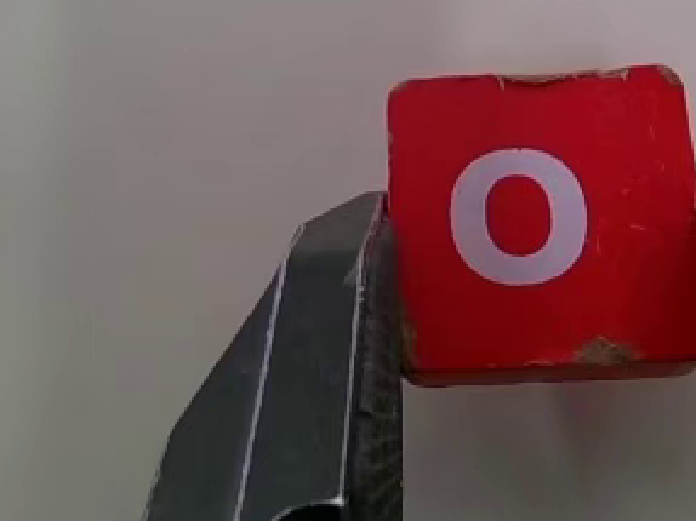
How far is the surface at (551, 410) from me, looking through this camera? Looks like 0.107 m.
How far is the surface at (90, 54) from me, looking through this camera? Looks like 0.126 m.
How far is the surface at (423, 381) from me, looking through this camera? Looks like 0.095 m.
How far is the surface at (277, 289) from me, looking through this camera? Looks like 0.078 m.
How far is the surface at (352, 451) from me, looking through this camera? Looks like 0.064 m.
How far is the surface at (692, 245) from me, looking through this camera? Looks like 0.089 m.
